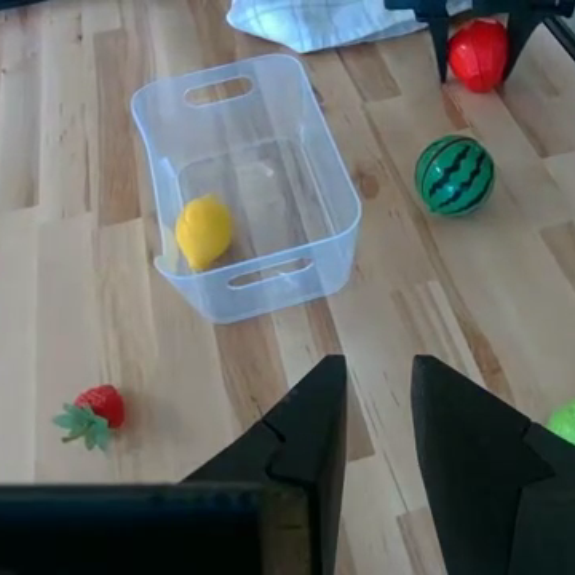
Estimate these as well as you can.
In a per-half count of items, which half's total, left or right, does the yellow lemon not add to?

Right.

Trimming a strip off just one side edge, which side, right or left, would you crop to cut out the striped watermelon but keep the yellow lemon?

Right.

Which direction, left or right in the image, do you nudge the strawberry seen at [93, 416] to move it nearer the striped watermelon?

Right.

